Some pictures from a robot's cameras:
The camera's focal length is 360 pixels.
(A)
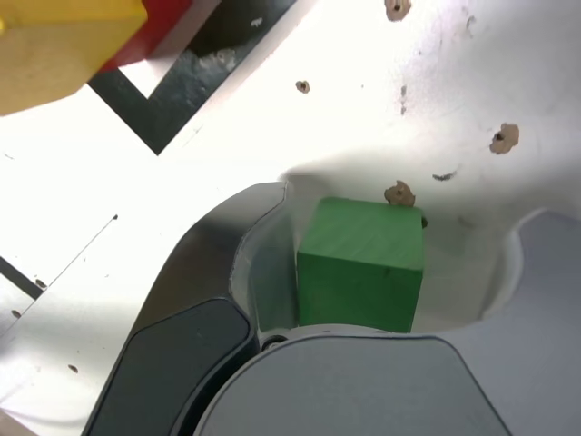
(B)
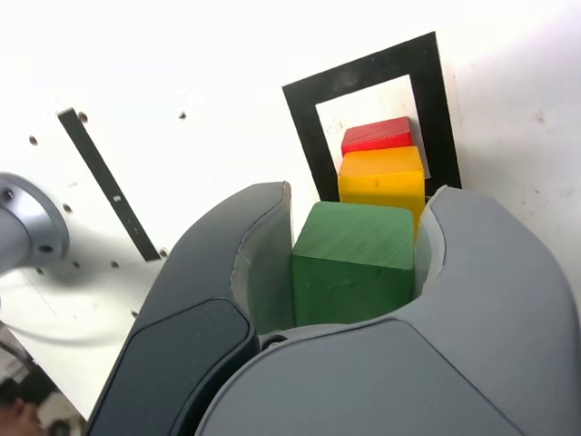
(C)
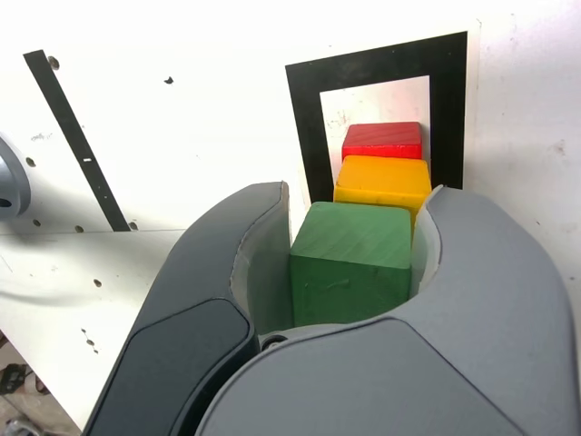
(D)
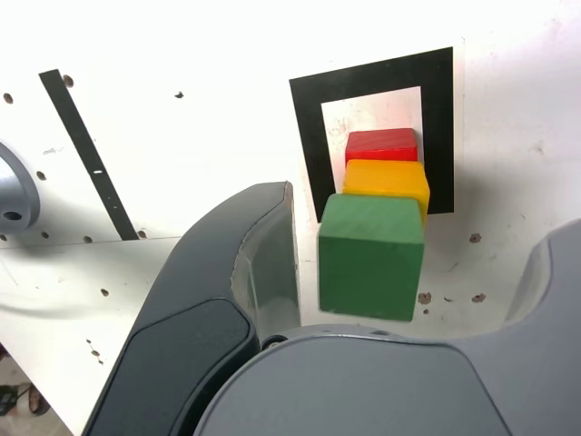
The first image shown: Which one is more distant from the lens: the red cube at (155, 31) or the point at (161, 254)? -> the point at (161, 254)
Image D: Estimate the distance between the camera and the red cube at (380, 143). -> 20.5 cm
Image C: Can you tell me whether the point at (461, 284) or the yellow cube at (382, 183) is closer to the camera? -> the point at (461, 284)
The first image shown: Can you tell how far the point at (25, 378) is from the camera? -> 35.2 cm
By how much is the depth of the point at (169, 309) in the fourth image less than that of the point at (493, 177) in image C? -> 13.6 cm
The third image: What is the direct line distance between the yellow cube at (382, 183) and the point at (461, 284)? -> 9.0 cm
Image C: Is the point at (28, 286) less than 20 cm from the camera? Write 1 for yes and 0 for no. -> 0
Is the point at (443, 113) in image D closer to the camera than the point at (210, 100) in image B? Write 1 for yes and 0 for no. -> 1
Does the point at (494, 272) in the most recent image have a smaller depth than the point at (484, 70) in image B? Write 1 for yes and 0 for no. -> 0
